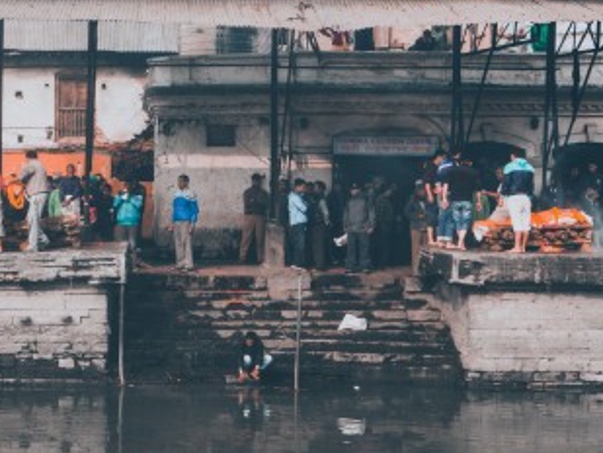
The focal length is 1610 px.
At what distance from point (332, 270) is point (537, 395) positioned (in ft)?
14.1

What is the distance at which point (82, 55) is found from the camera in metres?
36.1

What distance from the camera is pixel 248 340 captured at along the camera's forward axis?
21492mm

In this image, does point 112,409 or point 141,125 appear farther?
point 141,125

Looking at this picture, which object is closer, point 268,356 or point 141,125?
point 268,356

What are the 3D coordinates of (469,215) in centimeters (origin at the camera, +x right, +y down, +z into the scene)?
(238, -15, 2342)

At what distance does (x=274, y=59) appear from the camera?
25297mm

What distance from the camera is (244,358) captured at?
70.3ft

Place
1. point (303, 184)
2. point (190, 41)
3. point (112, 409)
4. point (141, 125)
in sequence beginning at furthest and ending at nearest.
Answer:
point (141, 125)
point (190, 41)
point (303, 184)
point (112, 409)

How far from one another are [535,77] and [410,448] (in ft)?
38.5

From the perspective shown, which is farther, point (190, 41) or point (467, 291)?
point (190, 41)

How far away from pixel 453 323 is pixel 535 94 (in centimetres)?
674

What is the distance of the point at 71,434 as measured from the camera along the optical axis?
60.5ft

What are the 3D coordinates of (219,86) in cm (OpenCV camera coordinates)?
(-140, -238, 2751)

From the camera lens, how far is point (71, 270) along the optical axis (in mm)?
21474

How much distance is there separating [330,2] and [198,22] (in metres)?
2.17

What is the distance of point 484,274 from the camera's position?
71.1 feet

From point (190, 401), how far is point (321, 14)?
253 inches

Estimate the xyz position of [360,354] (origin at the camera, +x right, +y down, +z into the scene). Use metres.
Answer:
(0.79, 1.76, 22.36)

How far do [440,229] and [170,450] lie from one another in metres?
7.51

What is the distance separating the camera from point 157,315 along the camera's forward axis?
22.6 metres

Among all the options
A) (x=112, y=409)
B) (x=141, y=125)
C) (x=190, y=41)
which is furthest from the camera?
(x=141, y=125)

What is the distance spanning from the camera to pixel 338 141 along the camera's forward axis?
2779 cm
